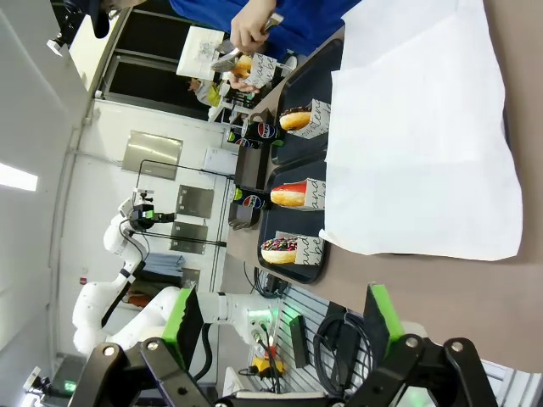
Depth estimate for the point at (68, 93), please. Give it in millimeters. Roughly 3034 millimeters
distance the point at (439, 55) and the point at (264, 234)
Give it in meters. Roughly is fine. Roughly 0.61 meters
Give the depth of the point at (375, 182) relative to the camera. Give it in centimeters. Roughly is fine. Roughly 41 centimeters
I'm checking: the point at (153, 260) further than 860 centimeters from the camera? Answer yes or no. No
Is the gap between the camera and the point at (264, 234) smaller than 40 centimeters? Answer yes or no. No
